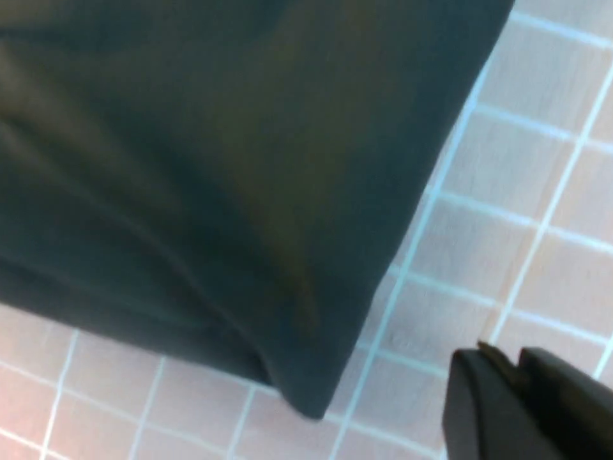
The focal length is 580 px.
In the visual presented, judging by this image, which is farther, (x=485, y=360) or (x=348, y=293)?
(x=348, y=293)

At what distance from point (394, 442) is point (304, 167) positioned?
13.7 cm

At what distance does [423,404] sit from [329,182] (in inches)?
4.42

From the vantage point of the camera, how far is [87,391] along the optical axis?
306 millimetres

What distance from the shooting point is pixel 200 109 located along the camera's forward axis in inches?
10.37

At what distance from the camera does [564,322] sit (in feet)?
0.874

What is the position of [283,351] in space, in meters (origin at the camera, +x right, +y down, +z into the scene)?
(-0.010, 0.054, 0.274)

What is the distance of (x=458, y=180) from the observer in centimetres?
26.4

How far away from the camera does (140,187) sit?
0.897ft

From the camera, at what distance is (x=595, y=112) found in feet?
0.832

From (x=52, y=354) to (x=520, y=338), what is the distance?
22.7 cm

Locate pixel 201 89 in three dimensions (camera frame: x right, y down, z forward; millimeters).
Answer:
(-46, -62, 262)

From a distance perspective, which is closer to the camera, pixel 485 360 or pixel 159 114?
pixel 485 360

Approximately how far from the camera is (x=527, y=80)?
0.255 m

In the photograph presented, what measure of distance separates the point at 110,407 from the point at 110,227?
9.6cm

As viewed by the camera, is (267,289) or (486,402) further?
(267,289)

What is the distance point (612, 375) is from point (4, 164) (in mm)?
288

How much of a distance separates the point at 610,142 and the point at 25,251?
265mm

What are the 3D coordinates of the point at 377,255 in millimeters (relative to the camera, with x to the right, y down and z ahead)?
(31, 10, 265)

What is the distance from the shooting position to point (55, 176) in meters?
0.276

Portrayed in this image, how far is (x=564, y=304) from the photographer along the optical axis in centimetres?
26.5
